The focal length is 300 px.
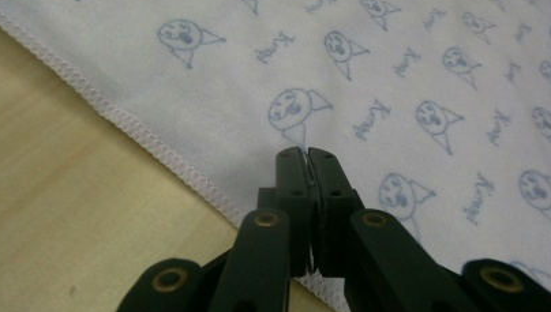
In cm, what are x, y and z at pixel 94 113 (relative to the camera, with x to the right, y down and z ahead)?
(-6.2, -1.4, 10.0)

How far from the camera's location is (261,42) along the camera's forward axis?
148 millimetres

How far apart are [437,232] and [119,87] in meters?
0.142

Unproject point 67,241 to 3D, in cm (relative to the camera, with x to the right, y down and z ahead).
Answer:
(-7.3, 3.0, 10.3)

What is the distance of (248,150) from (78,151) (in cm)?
6.7

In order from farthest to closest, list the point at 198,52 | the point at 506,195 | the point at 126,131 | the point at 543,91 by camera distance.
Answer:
the point at 543,91
the point at 506,195
the point at 198,52
the point at 126,131

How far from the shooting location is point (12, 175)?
0.105 m

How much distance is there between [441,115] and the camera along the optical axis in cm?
17.3

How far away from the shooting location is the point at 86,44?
106mm

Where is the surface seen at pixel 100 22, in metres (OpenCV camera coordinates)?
(-0.069, -0.053, 0.115)

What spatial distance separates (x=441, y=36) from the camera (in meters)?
0.206

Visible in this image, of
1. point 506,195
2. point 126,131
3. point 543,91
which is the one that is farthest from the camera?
point 543,91

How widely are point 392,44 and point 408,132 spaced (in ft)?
0.214

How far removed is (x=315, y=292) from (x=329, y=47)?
13.0 centimetres

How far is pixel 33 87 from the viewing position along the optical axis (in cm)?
10.7

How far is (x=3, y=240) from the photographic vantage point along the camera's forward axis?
3.84 inches

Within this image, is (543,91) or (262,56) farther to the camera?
(543,91)

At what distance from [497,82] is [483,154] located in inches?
2.73

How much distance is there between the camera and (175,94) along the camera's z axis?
0.111 meters

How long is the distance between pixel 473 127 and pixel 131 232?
0.626 feet

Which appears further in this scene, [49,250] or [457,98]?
[457,98]

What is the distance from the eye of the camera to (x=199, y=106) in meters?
0.112
